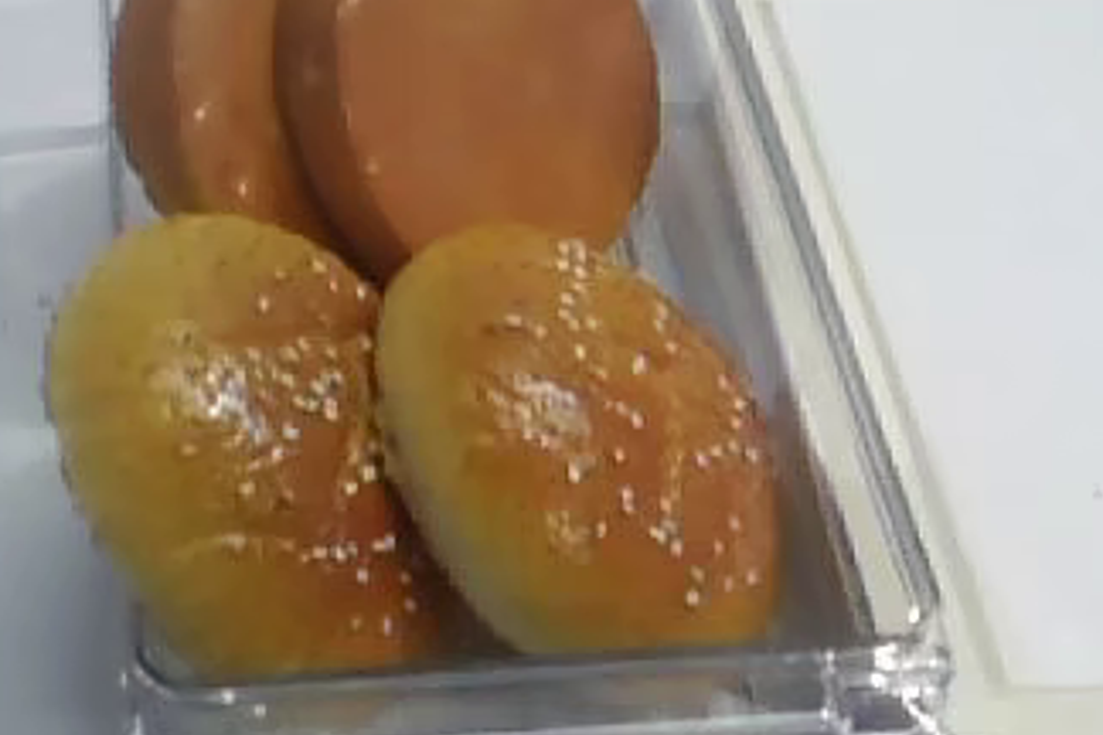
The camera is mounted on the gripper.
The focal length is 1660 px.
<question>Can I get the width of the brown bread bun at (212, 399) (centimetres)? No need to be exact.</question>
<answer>5</answer>
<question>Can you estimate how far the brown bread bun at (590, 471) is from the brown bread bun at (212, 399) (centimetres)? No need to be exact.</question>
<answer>6</answer>
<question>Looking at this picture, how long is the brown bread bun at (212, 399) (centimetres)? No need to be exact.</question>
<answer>8</answer>
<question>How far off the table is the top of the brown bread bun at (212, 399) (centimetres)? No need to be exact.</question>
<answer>7</answer>
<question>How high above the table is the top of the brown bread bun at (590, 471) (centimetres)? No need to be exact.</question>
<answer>7</answer>
